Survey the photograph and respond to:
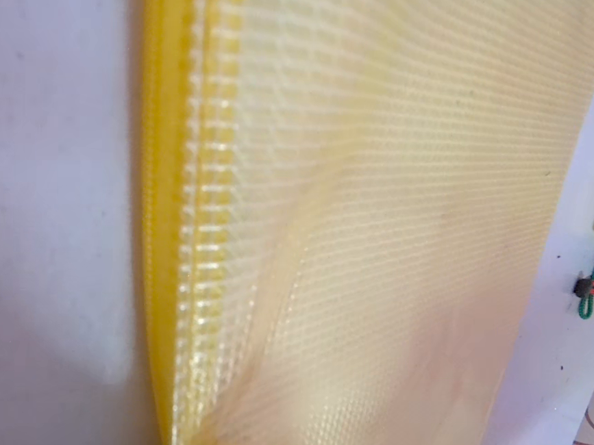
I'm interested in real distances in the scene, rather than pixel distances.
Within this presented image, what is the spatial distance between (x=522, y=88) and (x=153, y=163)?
12.9cm

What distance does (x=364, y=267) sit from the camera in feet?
0.36

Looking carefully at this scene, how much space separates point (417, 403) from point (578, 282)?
0.24 m

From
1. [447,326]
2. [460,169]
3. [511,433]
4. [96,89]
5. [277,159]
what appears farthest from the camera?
[511,433]

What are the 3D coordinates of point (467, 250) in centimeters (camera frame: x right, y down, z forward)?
(4.9, 0.9, 16.0)

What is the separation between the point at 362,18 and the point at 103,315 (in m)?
0.06

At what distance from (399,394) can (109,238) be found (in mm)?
111

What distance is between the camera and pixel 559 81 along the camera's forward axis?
18.8 cm

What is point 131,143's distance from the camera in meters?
0.06

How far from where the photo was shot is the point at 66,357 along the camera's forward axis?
0.06 metres

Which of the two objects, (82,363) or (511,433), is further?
(511,433)

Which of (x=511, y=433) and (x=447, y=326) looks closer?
(x=447, y=326)

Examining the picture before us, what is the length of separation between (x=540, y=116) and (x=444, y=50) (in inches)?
3.41

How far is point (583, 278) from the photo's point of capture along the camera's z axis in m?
0.36

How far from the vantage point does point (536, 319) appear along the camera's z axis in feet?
0.96

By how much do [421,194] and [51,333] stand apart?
0.09 metres

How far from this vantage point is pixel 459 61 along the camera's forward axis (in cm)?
11.8

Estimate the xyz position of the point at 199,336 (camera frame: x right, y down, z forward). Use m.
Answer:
(-0.017, 0.019, 0.078)

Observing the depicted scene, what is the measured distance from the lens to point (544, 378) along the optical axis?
371mm

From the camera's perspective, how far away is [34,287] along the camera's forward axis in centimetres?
5.5

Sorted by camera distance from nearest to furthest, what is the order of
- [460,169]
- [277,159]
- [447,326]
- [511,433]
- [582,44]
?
1. [277,159]
2. [460,169]
3. [447,326]
4. [582,44]
5. [511,433]

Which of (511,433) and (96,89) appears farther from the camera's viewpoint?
(511,433)

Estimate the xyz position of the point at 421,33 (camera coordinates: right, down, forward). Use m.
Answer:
(0.021, -0.033, 0.099)
